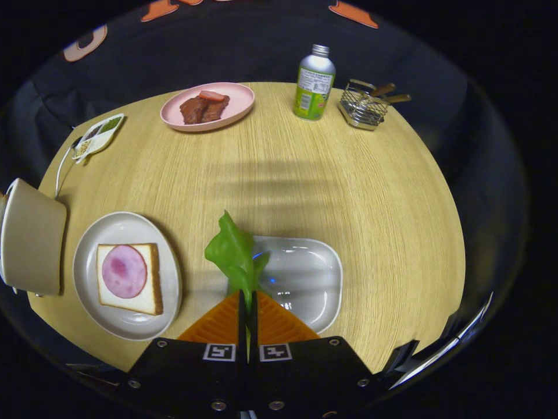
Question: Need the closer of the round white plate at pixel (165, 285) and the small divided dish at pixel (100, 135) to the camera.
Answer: the round white plate

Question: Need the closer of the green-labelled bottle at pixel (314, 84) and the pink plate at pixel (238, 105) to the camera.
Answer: the green-labelled bottle

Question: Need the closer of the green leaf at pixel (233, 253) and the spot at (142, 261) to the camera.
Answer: the green leaf at pixel (233, 253)

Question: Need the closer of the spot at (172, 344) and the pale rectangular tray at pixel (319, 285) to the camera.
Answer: the spot at (172, 344)

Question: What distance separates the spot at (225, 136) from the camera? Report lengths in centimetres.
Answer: ~31.9 centimetres

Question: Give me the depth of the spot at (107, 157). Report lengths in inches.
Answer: ~11.2 inches

